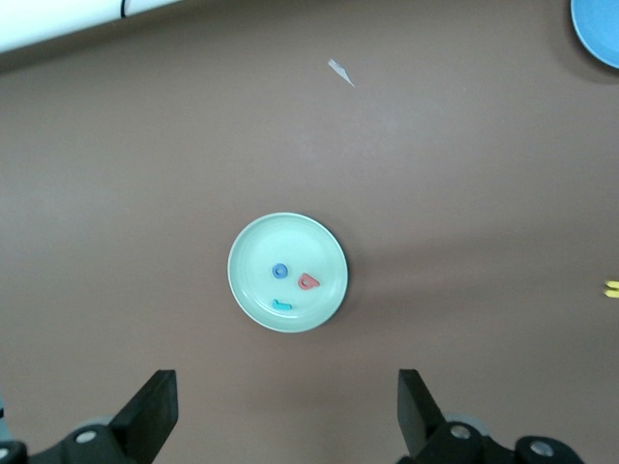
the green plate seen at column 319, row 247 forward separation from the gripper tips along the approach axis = 45 centimeters
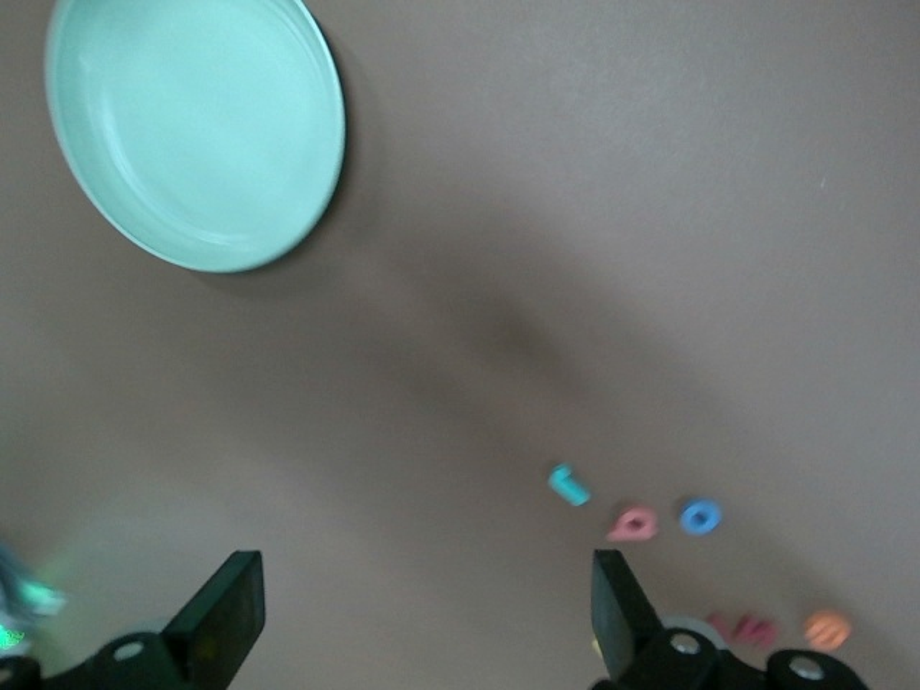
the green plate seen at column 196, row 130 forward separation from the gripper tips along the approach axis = 23 centimeters
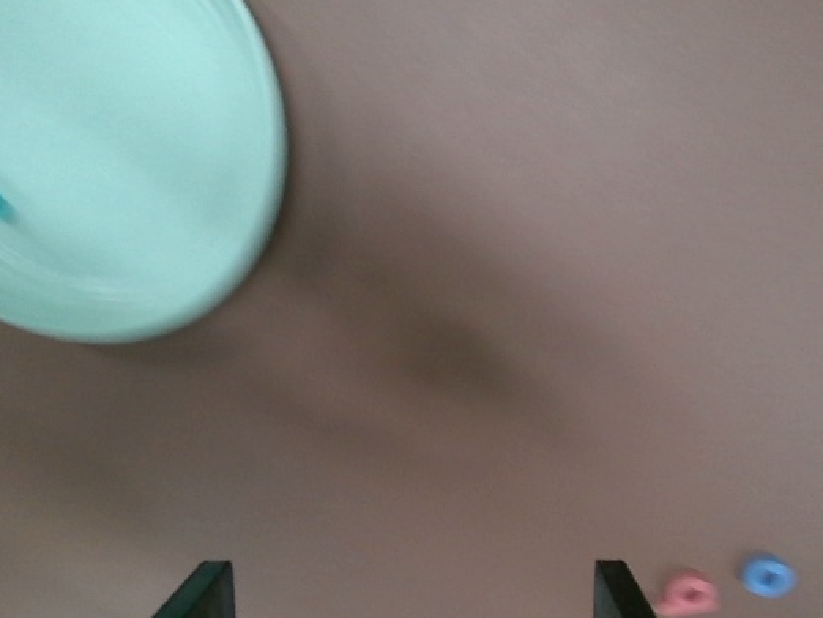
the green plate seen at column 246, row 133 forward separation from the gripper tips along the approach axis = 12 centimeters
